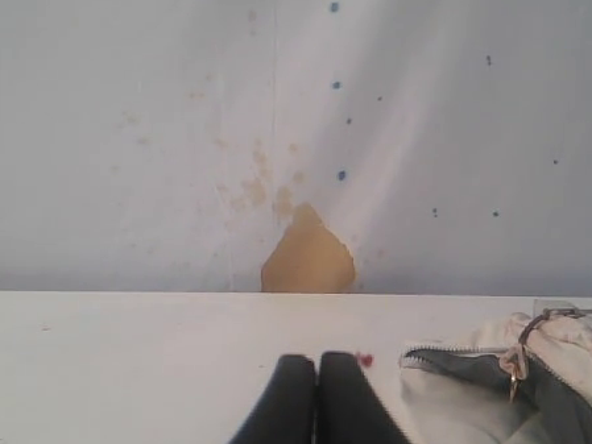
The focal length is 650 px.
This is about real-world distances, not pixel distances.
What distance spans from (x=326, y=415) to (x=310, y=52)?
0.651 m

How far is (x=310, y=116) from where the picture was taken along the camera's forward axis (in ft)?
2.402

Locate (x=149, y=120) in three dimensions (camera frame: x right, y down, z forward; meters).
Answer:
(-0.165, -0.114, 0.736)

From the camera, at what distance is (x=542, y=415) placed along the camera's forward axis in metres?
0.435

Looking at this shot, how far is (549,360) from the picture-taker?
419 millimetres

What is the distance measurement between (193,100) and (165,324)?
0.249 m

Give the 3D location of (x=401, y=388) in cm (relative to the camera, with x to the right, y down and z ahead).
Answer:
(9.0, 14.2, 55.5)

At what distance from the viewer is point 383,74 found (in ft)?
2.343

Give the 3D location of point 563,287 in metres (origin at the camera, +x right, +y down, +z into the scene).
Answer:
(0.332, 0.082, 0.803)

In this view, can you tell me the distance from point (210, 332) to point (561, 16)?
1.638 feet

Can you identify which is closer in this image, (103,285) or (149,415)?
(149,415)

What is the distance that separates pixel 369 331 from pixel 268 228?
18.0 cm

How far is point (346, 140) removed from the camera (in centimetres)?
74.0

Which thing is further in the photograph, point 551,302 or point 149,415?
point 551,302

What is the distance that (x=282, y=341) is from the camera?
659mm

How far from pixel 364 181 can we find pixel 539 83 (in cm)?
22.0

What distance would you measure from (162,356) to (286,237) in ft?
0.730

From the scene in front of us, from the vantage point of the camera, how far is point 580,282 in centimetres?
80.0

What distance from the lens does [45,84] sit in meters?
0.723

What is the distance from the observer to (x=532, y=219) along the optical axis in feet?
2.530
